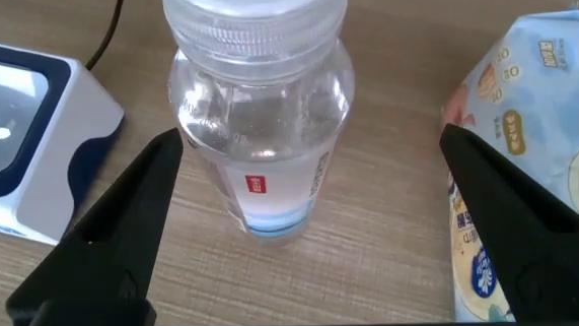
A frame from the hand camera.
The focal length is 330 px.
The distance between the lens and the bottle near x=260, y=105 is nine centimetres.
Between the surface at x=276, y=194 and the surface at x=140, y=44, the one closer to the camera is the surface at x=276, y=194.
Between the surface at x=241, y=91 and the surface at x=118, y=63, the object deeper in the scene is the surface at x=118, y=63.
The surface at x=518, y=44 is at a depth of eighteen centimetres.
